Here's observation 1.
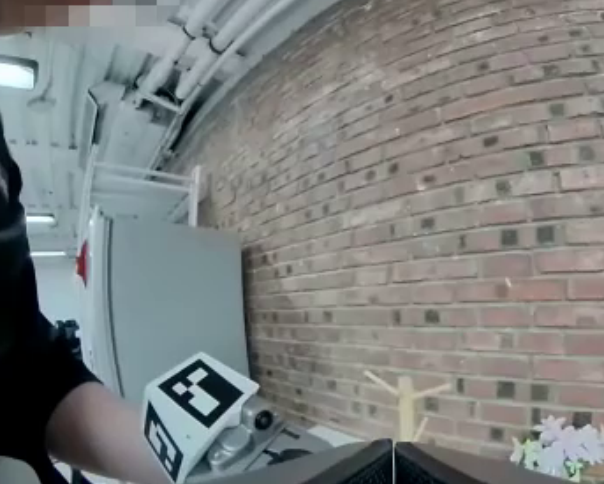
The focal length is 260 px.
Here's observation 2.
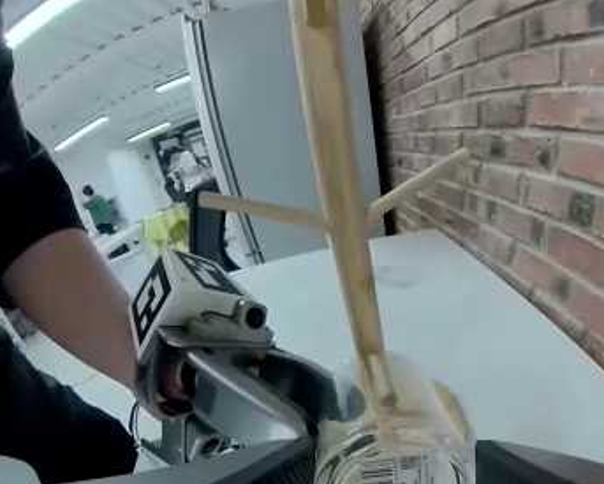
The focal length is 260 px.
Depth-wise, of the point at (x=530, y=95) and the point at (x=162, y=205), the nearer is the point at (x=530, y=95).
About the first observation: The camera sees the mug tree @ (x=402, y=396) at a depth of 30.5 cm.
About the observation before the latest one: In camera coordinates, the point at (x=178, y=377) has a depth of 19.5 cm.
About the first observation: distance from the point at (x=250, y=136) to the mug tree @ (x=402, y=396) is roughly 137.2 cm
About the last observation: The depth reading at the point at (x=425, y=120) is 63.8 cm.
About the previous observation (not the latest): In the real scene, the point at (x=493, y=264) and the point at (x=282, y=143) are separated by 95.8 cm, point to point.
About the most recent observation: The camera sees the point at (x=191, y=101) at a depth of 459.3 cm.
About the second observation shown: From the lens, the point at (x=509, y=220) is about 36.0 cm away.
